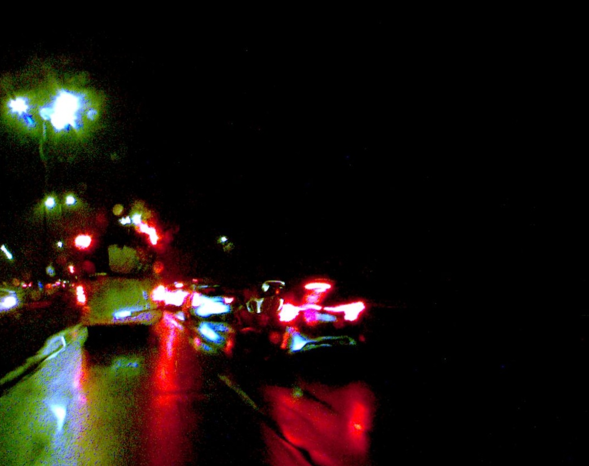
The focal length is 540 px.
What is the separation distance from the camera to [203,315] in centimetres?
2112

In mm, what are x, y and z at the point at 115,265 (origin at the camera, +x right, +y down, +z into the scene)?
(-4797, 834, 14375)

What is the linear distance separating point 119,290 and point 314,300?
21.7 feet

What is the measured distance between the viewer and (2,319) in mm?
12721

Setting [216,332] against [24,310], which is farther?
[216,332]

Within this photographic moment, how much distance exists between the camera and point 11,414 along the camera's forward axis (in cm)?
571

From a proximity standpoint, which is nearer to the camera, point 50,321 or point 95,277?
point 95,277

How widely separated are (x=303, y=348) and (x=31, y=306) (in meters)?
14.4

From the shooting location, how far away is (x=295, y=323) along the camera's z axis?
9940mm

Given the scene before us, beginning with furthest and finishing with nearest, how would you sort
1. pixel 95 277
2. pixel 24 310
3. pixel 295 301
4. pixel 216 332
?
pixel 216 332
pixel 24 310
pixel 95 277
pixel 295 301

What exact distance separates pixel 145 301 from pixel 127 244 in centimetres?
165

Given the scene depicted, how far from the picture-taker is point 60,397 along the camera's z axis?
6.67 m

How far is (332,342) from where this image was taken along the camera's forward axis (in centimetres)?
992

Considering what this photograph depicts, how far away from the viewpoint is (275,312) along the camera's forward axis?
32.5ft

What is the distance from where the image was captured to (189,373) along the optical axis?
9038 mm

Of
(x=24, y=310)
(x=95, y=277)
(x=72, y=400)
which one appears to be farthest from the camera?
(x=24, y=310)

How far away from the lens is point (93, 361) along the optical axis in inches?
548

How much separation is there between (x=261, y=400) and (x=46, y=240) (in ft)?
68.8

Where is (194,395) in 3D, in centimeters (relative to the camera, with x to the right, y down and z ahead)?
(-128, 215, 713)

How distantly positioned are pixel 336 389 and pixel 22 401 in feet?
14.2

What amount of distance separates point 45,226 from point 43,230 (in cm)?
23

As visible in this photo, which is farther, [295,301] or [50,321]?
[50,321]

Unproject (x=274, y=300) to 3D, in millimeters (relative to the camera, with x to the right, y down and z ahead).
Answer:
(-342, 1220, 10295)
